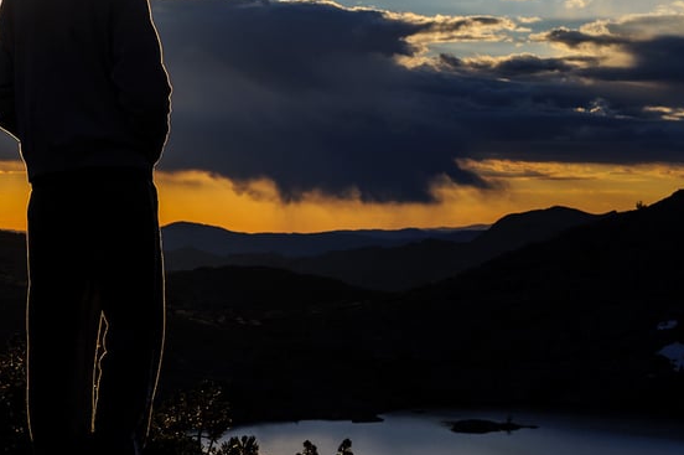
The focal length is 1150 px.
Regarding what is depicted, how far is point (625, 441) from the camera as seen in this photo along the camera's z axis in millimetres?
54463

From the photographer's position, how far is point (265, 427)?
186 feet

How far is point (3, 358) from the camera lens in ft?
37.9

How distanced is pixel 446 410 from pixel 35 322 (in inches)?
2420

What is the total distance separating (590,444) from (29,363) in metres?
49.6

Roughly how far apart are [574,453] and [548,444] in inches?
105

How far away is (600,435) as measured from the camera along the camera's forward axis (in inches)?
2222

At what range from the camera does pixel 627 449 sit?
51.9 m

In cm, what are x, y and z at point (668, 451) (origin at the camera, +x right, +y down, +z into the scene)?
(1420, 976, 5130)

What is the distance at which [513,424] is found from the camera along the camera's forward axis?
5921 cm

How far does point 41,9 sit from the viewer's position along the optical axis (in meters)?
6.15

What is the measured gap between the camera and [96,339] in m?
6.44

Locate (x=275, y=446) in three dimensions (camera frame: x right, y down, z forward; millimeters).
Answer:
(-2718, 8948, 47017)

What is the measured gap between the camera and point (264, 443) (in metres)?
48.5

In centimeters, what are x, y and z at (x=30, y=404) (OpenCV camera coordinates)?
(-172, 98, 627)
